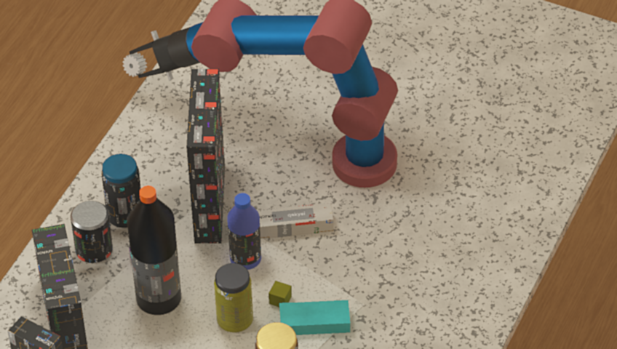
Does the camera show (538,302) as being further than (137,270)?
Yes

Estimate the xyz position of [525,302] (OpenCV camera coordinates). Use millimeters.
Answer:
(417, 246, 4282)

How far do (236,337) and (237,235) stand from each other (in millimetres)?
196

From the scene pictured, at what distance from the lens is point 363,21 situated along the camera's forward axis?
4.257 m

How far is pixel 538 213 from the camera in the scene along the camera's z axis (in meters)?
4.428

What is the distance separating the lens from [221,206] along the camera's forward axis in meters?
4.386

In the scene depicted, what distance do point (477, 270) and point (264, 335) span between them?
48.8 cm

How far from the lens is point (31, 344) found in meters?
4.012

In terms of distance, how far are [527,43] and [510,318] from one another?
29.14 inches

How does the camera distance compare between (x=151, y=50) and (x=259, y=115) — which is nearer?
(x=259, y=115)

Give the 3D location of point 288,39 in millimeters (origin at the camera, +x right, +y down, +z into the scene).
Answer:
(-38, -259, 4282)

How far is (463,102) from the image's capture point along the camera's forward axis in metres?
4.629

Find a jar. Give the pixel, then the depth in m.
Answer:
(233, 297), 4.154 m

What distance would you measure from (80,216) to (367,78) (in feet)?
2.013

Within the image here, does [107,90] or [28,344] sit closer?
[28,344]

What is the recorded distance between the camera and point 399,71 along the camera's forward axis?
15.389 ft

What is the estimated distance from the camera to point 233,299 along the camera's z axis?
4.157 meters

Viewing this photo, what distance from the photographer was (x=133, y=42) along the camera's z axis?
18.967 feet
